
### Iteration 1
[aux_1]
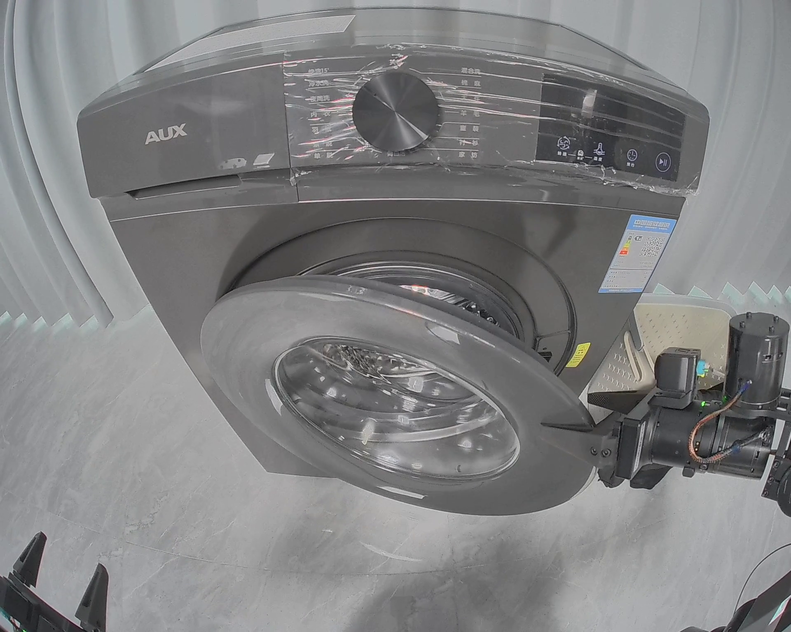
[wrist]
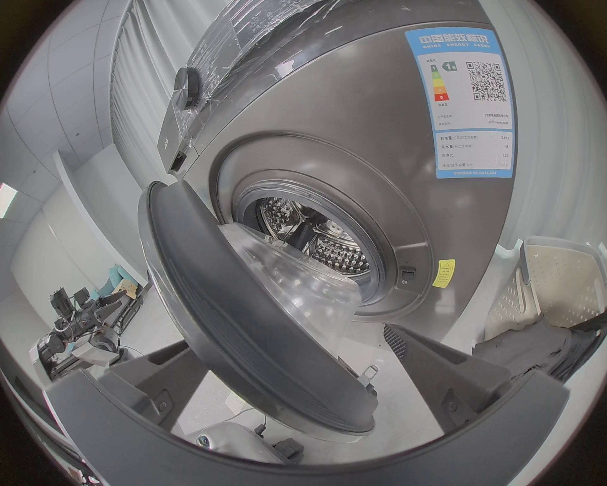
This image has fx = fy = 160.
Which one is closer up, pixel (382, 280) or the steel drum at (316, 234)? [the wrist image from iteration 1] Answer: pixel (382, 280)
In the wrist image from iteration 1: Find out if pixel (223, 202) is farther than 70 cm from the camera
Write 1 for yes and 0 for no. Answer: 0

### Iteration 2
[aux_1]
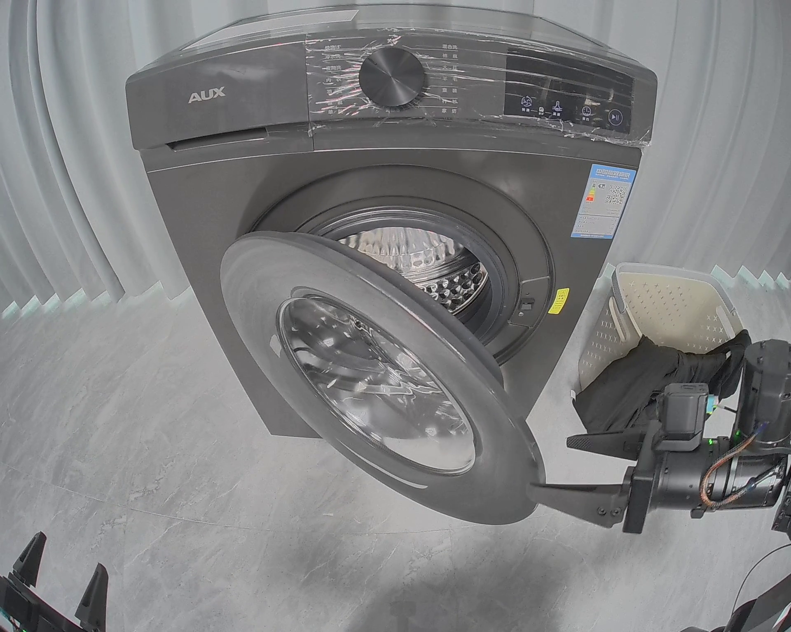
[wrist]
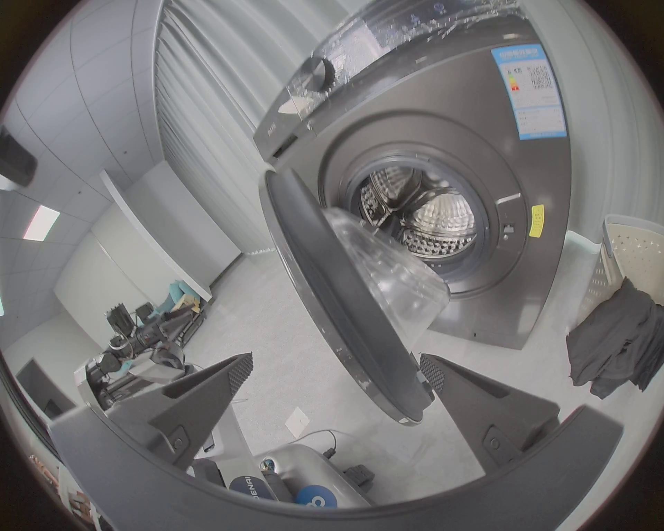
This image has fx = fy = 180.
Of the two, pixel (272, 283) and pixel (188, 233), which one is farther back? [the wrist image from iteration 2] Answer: pixel (188, 233)
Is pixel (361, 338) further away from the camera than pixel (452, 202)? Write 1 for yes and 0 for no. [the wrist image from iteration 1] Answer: 1
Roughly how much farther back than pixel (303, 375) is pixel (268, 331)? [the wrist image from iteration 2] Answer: 42.9 cm
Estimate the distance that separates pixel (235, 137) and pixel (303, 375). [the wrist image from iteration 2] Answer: 173.7 cm
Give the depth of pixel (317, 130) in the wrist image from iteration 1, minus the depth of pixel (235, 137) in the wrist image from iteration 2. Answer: -102.8 cm
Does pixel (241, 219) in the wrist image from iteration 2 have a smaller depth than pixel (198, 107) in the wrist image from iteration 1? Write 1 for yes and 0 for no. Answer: 0
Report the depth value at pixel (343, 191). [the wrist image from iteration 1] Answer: 17.3 cm
